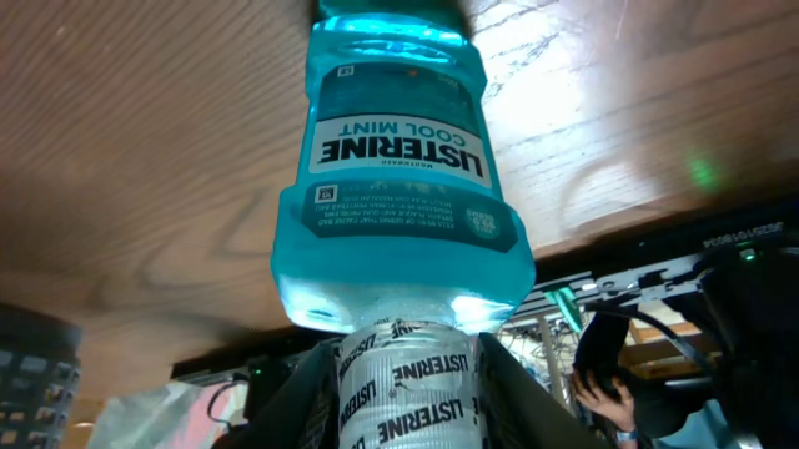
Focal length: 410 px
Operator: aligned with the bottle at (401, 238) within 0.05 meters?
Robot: Yep.
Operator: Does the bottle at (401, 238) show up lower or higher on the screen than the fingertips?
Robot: Higher.
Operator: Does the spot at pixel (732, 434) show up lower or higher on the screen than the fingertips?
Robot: Lower.
